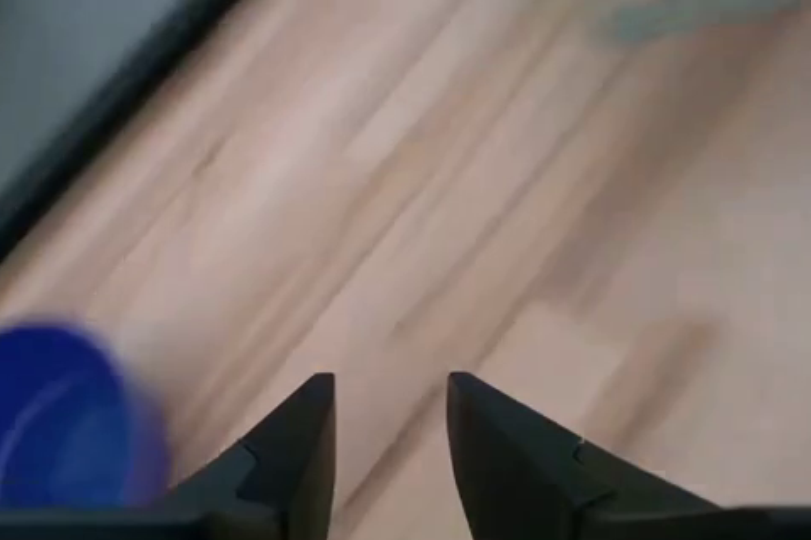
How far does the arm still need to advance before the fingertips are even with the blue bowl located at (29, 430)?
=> Around 12.8 centimetres forward.
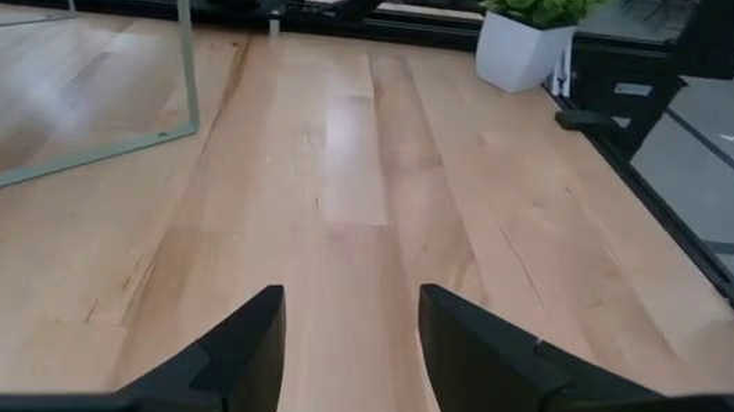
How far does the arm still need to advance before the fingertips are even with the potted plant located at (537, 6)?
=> Around 36.2 centimetres forward.
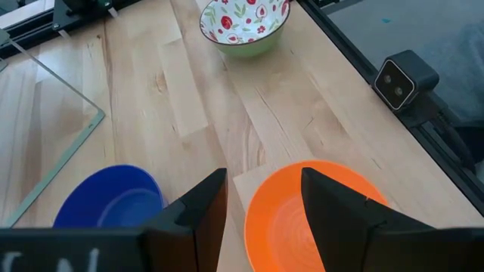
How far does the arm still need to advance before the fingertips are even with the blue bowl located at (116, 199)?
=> Around 14.6 centimetres forward.
